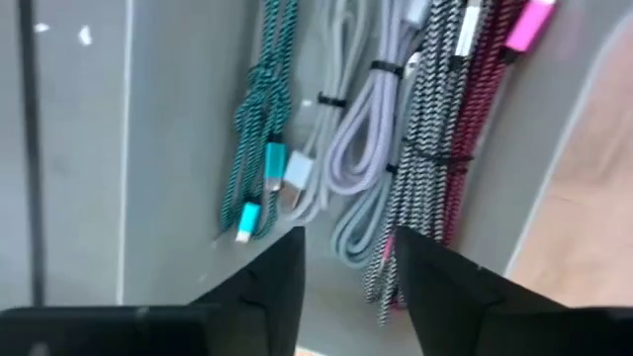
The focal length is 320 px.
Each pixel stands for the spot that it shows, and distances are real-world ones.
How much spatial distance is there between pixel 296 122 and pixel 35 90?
0.15 metres

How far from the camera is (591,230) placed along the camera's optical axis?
0.520ft

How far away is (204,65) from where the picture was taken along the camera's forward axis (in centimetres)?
13.5

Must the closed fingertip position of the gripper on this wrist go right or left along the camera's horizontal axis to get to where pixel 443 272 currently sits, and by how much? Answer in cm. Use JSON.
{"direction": "right", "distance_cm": 1.8}

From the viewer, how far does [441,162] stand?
12.6 cm

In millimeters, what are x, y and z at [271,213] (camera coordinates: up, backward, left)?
(-17, -169, 25)

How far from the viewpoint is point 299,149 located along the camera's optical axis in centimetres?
15.7

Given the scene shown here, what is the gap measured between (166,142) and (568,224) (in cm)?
19.3

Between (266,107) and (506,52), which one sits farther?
(266,107)

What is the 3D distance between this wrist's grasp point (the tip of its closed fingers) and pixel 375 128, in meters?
0.04

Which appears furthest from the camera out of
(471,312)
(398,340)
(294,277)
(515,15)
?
(398,340)

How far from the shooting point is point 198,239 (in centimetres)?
16.1

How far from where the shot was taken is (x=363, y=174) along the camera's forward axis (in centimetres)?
13.4

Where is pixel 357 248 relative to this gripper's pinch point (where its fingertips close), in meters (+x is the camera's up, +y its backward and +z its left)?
(-0.014, -0.049, -0.009)

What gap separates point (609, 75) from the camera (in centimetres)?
14.0

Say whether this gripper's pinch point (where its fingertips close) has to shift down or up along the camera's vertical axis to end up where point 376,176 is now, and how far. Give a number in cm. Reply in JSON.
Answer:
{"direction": "up", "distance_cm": 2.1}

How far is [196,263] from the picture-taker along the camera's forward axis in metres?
0.16

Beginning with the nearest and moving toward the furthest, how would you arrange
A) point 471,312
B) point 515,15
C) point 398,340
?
1. point 471,312
2. point 515,15
3. point 398,340

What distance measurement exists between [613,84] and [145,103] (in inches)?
7.71

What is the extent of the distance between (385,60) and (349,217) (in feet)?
0.24

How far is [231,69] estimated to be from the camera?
0.15 meters

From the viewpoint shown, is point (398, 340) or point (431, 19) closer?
point (431, 19)

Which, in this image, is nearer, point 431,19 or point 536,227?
point 431,19

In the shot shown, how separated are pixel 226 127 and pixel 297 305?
9.9 centimetres

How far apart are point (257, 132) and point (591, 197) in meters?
0.17

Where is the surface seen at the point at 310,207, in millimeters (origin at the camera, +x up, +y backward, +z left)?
(-13, -165, 5)

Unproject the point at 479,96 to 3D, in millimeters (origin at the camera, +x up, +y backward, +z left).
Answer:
(32, -118, -59)
